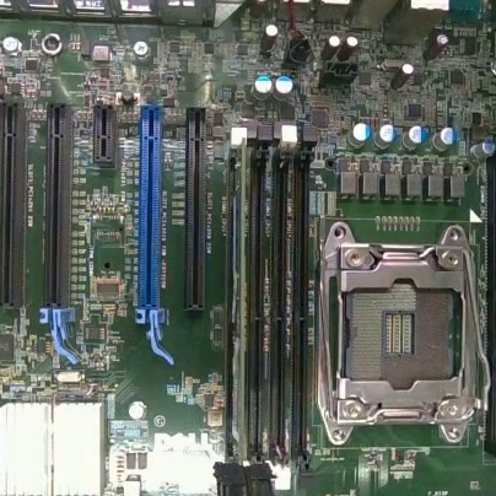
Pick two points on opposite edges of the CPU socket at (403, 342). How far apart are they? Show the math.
Real size: about 8.3 cm
Edges: (403, 244), (403, 424)
Apparent size = 424 - 244 = 180 px
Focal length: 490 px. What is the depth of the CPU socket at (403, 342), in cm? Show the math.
Depth = focal length * real size / apparent size = 490 * 8.3 / 180 = 22.6 cm
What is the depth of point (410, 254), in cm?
22.4
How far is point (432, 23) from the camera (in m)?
0.212
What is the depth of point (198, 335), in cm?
22.3
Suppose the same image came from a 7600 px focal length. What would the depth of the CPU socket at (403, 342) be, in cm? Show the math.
Depth = focal length * real size / apparent size = 7600 * 8.3 / 180 = 350.4 cm
